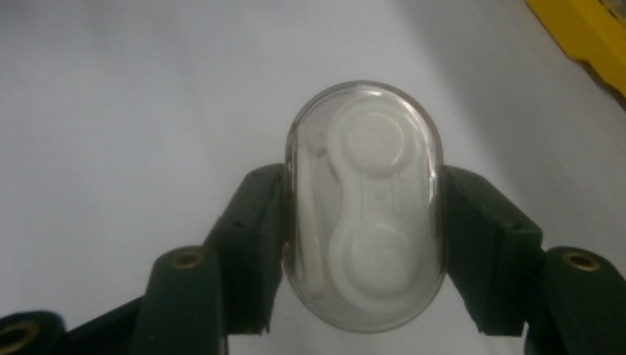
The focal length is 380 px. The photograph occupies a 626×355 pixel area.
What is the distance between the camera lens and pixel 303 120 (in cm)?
8.7

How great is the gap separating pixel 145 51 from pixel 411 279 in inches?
7.41

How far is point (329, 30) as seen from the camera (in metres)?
0.21

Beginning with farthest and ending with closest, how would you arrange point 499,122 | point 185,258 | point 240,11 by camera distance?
point 240,11 → point 499,122 → point 185,258

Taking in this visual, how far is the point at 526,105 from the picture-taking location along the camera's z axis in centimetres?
20.0

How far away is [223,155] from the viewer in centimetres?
18.0

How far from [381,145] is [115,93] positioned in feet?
0.53

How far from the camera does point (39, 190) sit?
0.557 feet

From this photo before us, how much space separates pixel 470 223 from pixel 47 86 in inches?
8.17

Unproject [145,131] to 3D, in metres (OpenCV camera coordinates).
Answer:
(-0.080, -0.022, 0.183)

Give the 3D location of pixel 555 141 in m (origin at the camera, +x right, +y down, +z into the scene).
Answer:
(0.127, -0.019, 0.192)

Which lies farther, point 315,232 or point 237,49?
point 237,49

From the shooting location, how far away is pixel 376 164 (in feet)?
0.26

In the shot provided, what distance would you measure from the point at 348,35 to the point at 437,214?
0.517 feet

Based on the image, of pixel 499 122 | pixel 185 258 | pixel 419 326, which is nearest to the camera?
pixel 185 258

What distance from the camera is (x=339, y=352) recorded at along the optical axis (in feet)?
0.49

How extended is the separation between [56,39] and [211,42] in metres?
0.08

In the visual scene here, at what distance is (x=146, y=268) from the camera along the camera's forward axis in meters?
0.16

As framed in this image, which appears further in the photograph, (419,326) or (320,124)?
(419,326)

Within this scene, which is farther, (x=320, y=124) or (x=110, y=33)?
(x=110, y=33)

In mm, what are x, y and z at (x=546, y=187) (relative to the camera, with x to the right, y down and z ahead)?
(116, 5, 181)

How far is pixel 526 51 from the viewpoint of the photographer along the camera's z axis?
21.5 cm

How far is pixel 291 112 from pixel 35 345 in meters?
0.15
